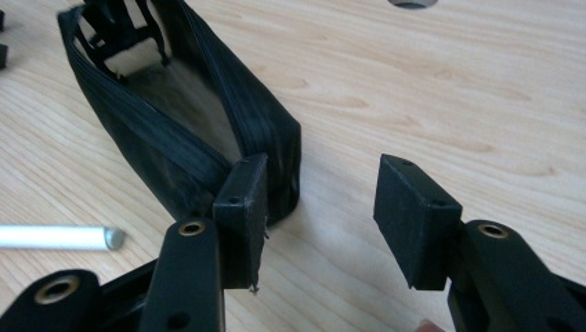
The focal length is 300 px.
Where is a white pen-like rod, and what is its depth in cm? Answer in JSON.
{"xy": [64, 238], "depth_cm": 16.4}
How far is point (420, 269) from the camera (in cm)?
7.7
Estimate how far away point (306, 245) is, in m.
0.159
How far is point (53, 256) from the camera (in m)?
0.166
